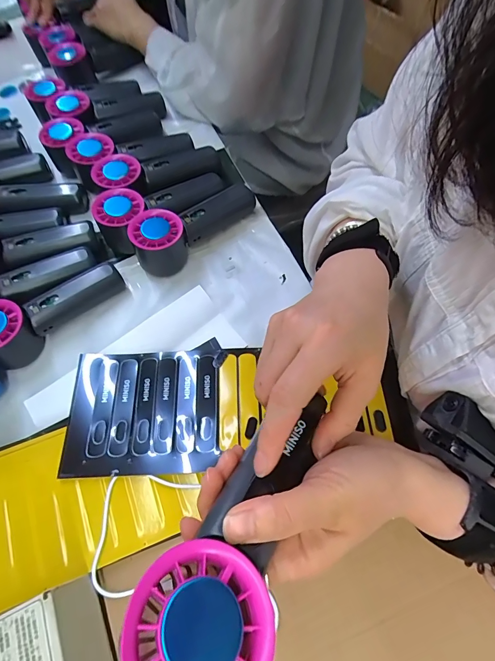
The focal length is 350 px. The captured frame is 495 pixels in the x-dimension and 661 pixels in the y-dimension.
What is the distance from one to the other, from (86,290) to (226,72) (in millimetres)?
338

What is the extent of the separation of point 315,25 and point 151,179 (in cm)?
30.9

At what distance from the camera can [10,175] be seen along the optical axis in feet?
1.525

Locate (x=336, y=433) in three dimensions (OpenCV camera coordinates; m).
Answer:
(0.050, 0.058, 0.199)

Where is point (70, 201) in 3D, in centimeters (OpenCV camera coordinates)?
(-22.3, -16.2, 44.3)

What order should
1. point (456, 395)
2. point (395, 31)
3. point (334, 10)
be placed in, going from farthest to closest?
1. point (395, 31)
2. point (334, 10)
3. point (456, 395)

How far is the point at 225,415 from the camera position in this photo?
12.65 inches

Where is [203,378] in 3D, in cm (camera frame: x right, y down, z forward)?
(-4.2, 4.6, 33.7)

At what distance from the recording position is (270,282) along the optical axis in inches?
15.44

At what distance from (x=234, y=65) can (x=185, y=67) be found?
0.084 metres

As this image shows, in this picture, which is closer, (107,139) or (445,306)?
(445,306)

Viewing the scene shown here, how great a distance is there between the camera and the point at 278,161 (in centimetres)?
64.4

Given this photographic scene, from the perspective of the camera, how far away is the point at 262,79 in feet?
1.568

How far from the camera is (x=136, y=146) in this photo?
457 millimetres

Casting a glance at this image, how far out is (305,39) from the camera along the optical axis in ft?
1.572

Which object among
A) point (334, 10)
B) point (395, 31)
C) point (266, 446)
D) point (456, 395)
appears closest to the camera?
point (266, 446)

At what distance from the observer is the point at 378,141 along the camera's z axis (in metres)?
0.314

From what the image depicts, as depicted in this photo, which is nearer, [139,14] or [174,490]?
[174,490]

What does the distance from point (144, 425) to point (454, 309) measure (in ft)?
0.882

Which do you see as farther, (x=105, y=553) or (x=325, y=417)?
(x=105, y=553)

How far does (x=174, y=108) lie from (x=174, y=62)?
6.3 cm

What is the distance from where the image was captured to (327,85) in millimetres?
559

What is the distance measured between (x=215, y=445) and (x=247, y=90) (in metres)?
0.459
